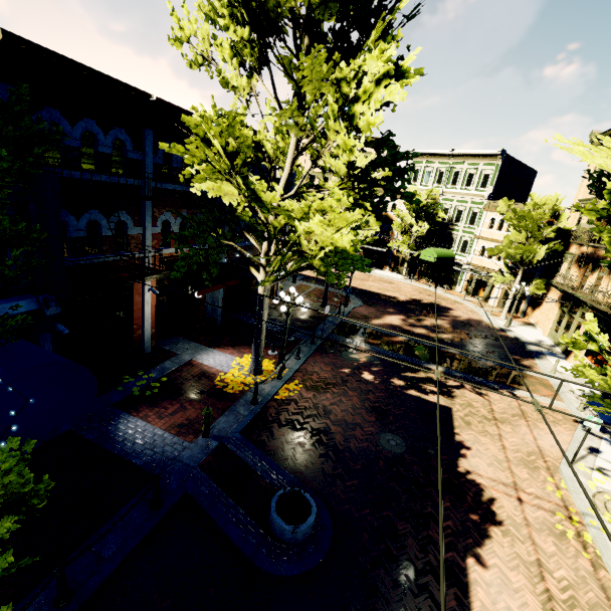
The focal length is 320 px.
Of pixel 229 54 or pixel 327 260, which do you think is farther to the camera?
pixel 229 54

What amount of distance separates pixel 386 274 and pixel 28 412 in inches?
1442

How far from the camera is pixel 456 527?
8194 mm

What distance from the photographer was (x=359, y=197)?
31.2 feet

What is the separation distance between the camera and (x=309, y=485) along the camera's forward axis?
8646mm

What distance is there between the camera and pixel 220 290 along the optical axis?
1648cm

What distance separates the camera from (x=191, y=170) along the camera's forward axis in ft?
30.8

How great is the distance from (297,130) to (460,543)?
11168 millimetres

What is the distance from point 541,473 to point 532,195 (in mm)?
21945

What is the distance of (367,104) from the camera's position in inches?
288

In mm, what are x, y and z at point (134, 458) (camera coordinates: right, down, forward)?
(-4467, 4002, 8404)

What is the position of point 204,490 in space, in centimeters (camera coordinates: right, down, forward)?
(-246, 453, 786)

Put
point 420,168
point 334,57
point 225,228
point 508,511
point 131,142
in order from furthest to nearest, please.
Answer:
1. point 420,168
2. point 225,228
3. point 131,142
4. point 508,511
5. point 334,57

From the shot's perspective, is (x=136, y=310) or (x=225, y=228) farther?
(x=225, y=228)

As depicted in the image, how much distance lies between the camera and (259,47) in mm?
8762

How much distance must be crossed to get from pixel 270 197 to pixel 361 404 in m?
8.45

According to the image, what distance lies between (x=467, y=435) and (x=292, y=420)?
6488 millimetres

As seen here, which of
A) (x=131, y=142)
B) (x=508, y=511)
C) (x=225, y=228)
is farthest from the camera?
(x=225, y=228)

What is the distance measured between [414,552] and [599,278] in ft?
71.4

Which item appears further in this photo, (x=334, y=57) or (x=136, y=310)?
(x=136, y=310)

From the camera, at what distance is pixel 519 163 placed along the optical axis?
111 feet

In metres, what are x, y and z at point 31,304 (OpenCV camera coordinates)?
(-6.61, -0.01, 7.77)

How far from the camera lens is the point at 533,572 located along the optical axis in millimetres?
7413
